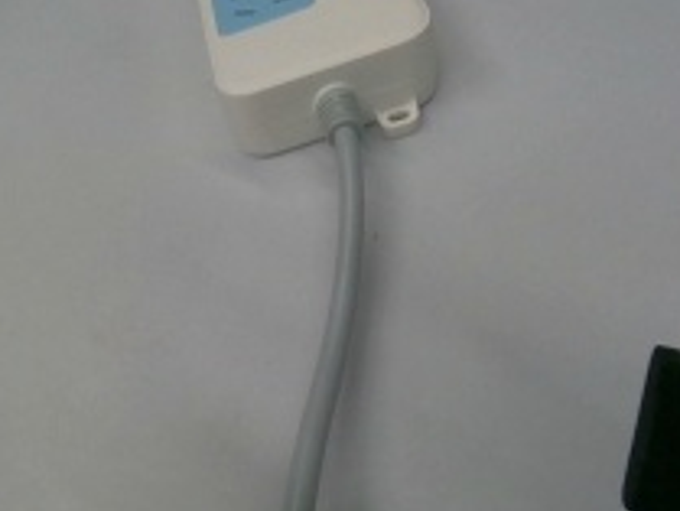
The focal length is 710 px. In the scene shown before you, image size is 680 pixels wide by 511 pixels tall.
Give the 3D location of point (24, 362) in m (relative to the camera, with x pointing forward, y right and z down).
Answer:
(0.211, -0.101, 0.034)

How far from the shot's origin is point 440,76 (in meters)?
0.255

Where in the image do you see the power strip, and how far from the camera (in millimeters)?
[304,24], 240 millimeters

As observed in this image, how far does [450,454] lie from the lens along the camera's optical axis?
171 millimetres

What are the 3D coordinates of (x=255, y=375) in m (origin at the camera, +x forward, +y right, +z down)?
(0.193, -0.024, 0.033)

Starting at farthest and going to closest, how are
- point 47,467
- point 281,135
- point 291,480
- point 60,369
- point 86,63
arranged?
1. point 86,63
2. point 281,135
3. point 60,369
4. point 47,467
5. point 291,480

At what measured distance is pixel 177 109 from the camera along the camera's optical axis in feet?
0.894

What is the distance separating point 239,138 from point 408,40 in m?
0.062

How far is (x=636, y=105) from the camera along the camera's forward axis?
0.743 feet

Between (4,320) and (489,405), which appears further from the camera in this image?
(4,320)

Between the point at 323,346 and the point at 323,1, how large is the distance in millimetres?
122

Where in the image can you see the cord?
[323,408]

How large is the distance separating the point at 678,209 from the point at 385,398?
0.091 meters

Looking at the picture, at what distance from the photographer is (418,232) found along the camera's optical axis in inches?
8.44

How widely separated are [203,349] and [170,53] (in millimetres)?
151

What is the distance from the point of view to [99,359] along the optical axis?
0.678 feet

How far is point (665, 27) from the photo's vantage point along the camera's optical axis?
245mm

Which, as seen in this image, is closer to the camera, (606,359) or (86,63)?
(606,359)

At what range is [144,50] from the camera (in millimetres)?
302
